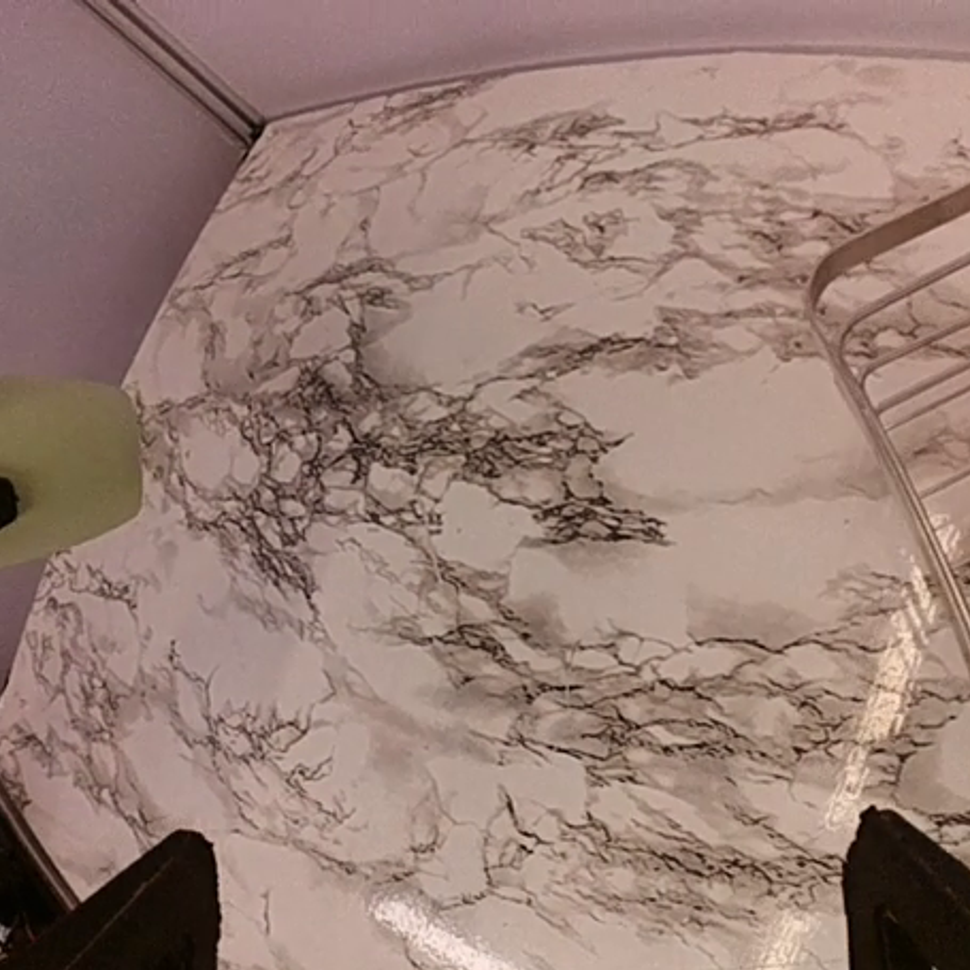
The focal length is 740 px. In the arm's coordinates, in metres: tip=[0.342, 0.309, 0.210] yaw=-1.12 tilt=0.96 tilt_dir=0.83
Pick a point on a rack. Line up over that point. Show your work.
Rack: at (966, 318)
Where the gripper would land: (761, 823)
Gap right in the picture ≈ 0.124 m
Gap up in the picture ≈ 0.198 m
Picture right, in the arm's axes = (cos(yaw), sin(yaw)) = (cos(-1.12), sin(-1.12)) = (0.436, -0.900)
Picture up, in the arm's axes = (-sin(yaw), cos(yaw)) = (0.900, 0.436)
Move = gap right · picture right + gap up · picture up = 0.124 · (0.436, -0.900) + 0.198 · (0.900, 0.436) = (0.232, -0.025) m
Target = tip + move = (0.342, 0.309) + (0.232, -0.025) = (0.574, 0.284) m
Length of the move = √(0.232² + (-0.025)²) = 0.233 m
Lined up already (within 0.02 m)? 0.233 ≥ 0.02, so no
